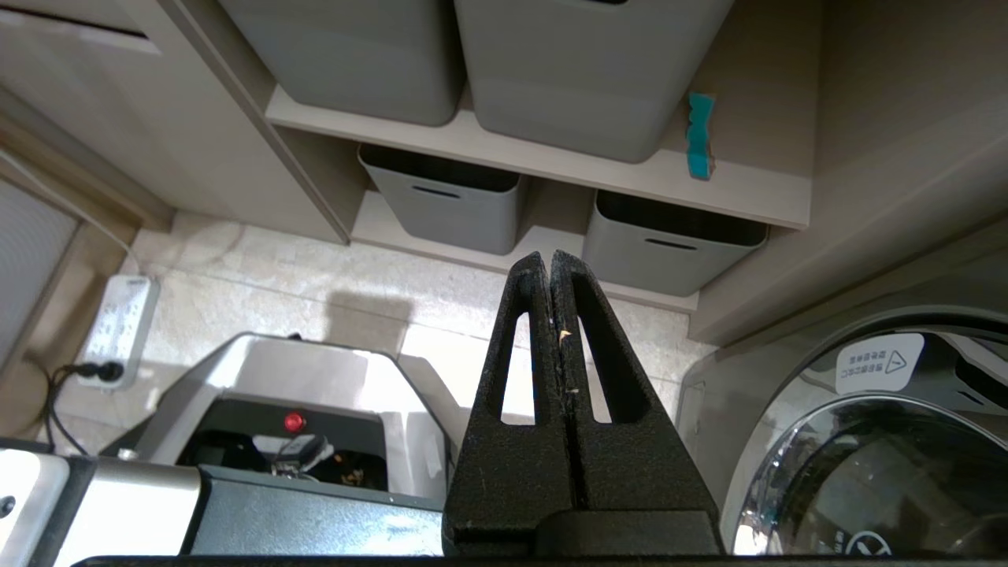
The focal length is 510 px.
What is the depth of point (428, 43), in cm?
52.5
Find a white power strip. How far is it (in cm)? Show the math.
Location: (116, 337)
Opposite edges: (101, 388), (133, 276)
Size in the image = sqrt((133 - 101)**2 + (388 - 276)**2) = 116 px
True size ~ 23.6 cm
Distance from the camera = focal length * true size / size in the image = 510 * 23.6 / 116 = 103.8 cm
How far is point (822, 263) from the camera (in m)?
0.612
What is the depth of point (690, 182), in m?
0.653
